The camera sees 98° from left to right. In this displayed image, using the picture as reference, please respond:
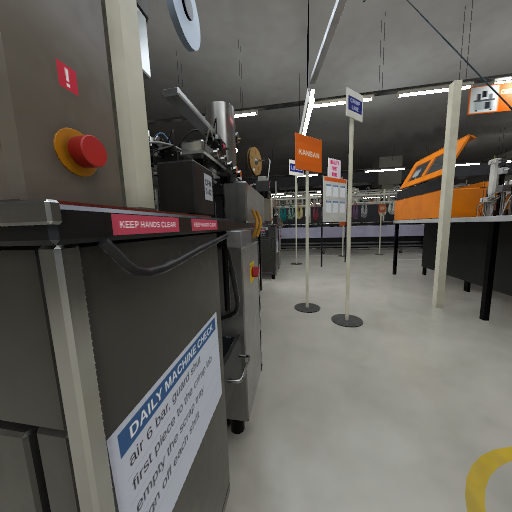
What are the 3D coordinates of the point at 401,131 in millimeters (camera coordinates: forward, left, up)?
(8348, -5482, 4691)

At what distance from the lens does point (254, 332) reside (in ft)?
3.05

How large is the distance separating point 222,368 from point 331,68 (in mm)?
6381

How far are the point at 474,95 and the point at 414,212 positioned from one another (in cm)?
274.6

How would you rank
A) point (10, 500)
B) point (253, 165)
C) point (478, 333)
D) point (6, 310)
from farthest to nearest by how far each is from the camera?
point (253, 165)
point (478, 333)
point (10, 500)
point (6, 310)

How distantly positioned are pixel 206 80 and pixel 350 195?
17.488 ft

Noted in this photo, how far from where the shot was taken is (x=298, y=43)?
4154 millimetres

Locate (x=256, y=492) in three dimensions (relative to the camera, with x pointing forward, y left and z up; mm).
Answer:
(655, -1, -699)

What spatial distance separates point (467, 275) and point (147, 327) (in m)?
3.20

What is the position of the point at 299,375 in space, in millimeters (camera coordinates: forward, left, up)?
(1158, -227, -624)

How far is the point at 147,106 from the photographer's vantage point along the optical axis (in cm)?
611.9

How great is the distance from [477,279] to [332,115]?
661.2cm

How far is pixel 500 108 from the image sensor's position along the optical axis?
11.546 feet

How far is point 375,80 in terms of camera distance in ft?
17.41

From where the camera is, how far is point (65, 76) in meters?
0.24

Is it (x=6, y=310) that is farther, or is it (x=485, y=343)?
(x=485, y=343)

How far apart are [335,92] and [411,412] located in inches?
275.92

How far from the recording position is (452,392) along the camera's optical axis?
101.2 cm

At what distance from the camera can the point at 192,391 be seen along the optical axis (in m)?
0.39

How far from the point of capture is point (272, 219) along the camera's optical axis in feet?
10.47

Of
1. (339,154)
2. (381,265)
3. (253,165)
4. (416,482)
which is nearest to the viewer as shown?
(416,482)

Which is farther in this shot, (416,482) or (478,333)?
(478,333)

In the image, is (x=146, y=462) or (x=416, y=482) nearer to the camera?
(x=146, y=462)
